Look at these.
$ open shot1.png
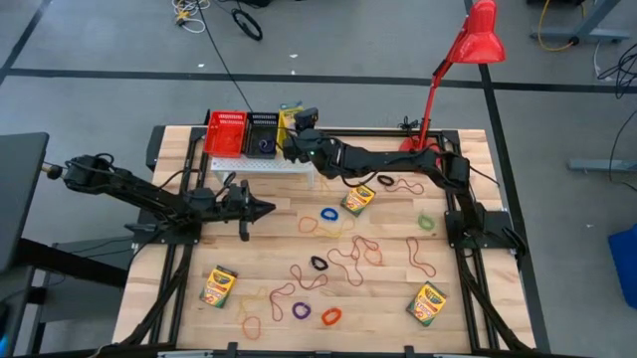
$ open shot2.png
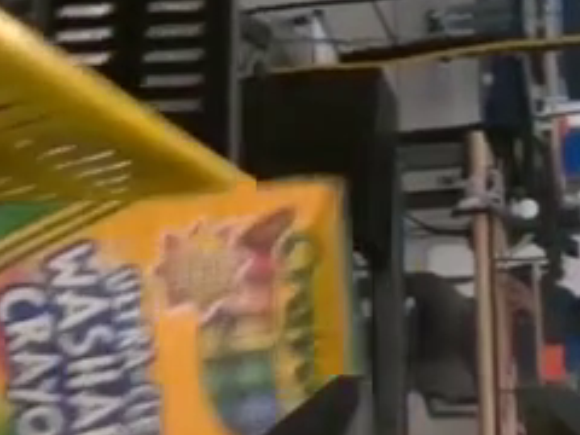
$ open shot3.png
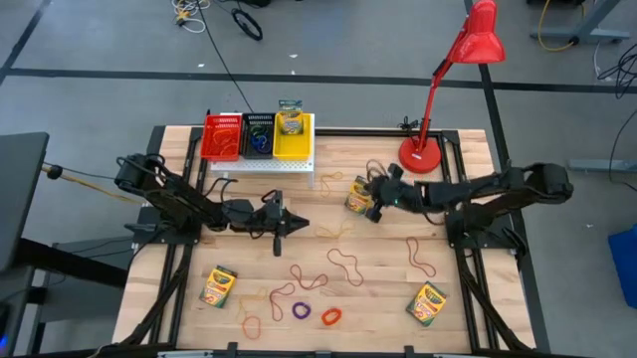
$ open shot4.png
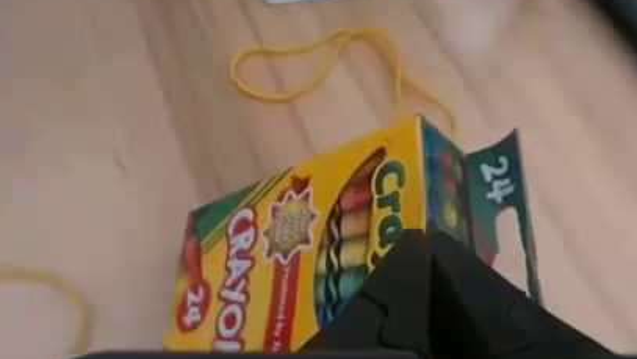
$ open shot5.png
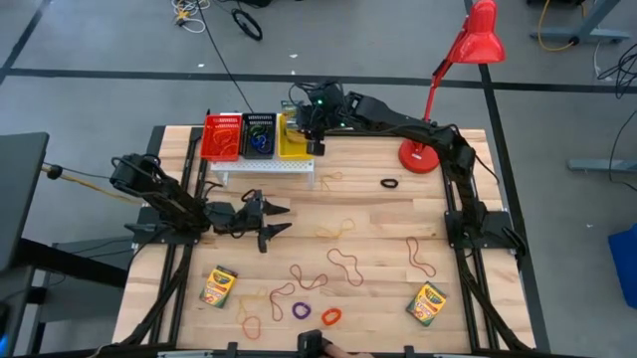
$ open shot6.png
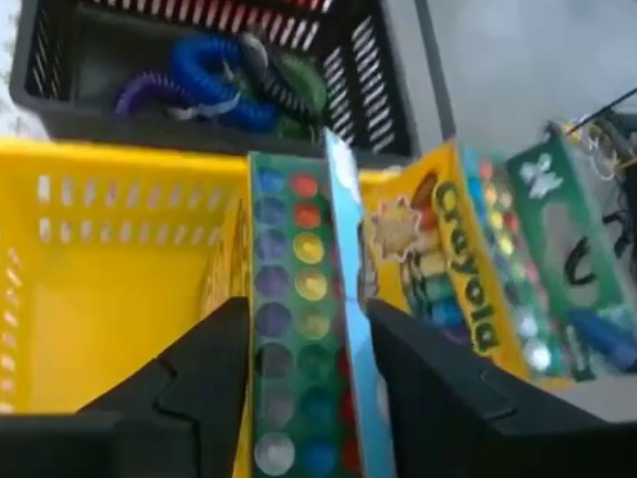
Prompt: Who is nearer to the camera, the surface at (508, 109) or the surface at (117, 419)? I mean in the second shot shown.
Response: surface at (117, 419)

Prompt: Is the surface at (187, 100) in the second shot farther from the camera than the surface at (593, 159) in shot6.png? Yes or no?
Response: No

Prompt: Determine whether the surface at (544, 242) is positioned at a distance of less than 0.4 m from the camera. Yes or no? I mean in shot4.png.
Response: Yes

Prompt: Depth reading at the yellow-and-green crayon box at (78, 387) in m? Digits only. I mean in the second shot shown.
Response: 0.15

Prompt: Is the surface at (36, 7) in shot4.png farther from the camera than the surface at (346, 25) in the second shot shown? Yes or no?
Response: No

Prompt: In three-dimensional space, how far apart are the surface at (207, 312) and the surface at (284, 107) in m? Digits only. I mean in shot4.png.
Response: 0.11

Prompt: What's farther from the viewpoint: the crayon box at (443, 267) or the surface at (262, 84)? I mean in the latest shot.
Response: surface at (262, 84)

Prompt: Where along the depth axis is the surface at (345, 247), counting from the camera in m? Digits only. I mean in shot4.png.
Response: 0.13

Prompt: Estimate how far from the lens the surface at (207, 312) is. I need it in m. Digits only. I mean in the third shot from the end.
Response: 0.15

